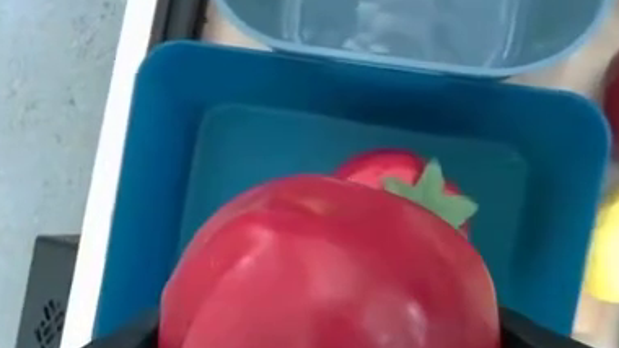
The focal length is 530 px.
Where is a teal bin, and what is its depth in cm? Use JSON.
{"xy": [248, 116], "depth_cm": 27.6}
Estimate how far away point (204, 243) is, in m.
0.095
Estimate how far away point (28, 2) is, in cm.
119.2
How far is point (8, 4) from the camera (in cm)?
119.9
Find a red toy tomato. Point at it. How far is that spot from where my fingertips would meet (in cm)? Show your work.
Where the fingertips would meet: at (326, 333), depth ≈ 11.0 cm
Red toy tomato: at (390, 169), depth ≈ 20.8 cm
Forward = object depth - fingertip depth = 20.8 - 11.0 = 9.8 cm
Right of the fingertips ≈ 3.4 cm
Down from the fingertips ≈ -4.7 cm
Straight-line distance = √(forward² + right² + down²) = √(9.8² + 3.4² + (-4.7)²) = 11.4 cm
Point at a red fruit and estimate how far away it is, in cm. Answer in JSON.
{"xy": [331, 332], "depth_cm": 8.2}
